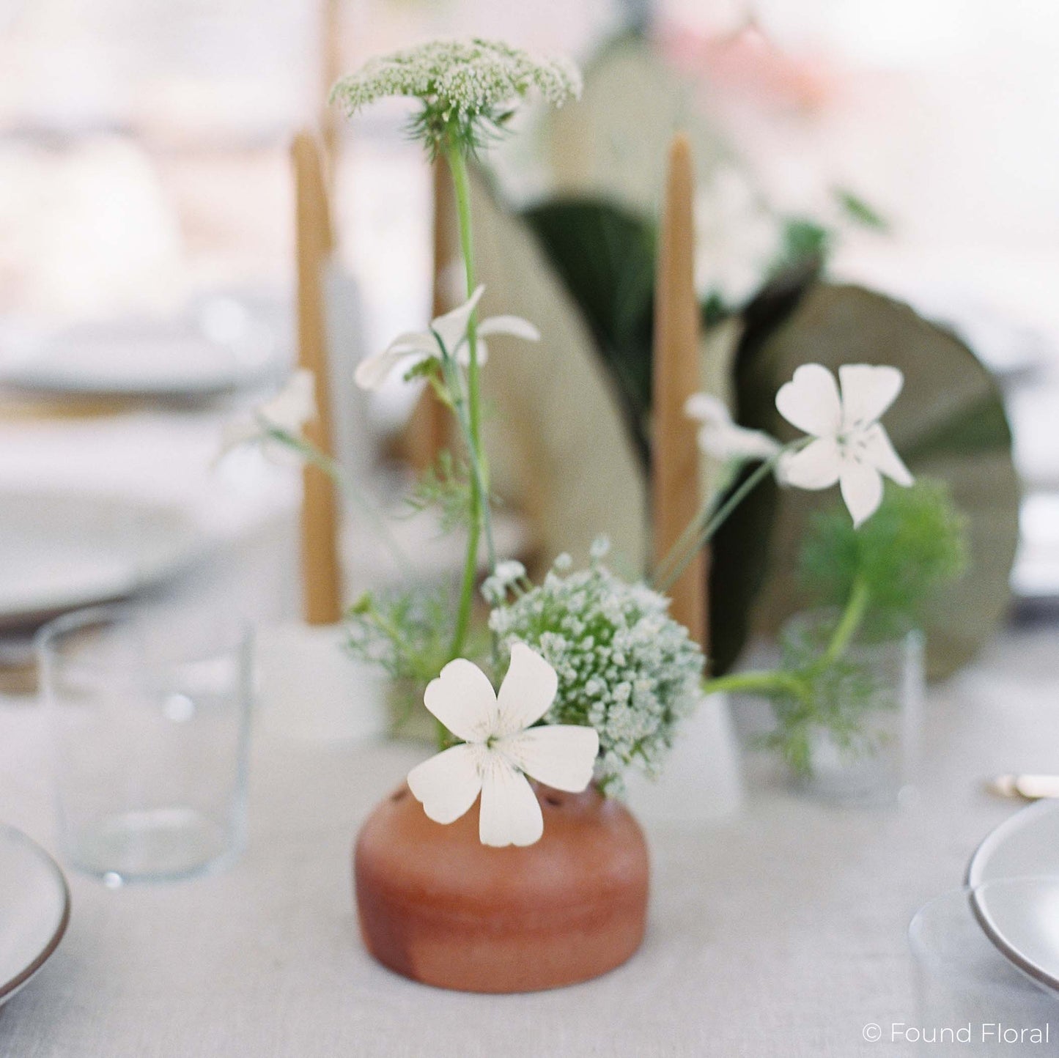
(1) What's the clear drinking glass seen at x=149, y=739's width in cm? Roughly is fine.
Solution: 7 centimeters
(2) Of the two, the clear drinking glass seen at x=149, y=739 and the large green leaf seen at x=917, y=427, which is closest to the camera?
Solution: the clear drinking glass
(3) Could you tell me whether the round clay vase seen at x=502, y=894 would fit into a gap 5 centimeters wide? Write 1 for yes and 0 for no.
Solution: 0
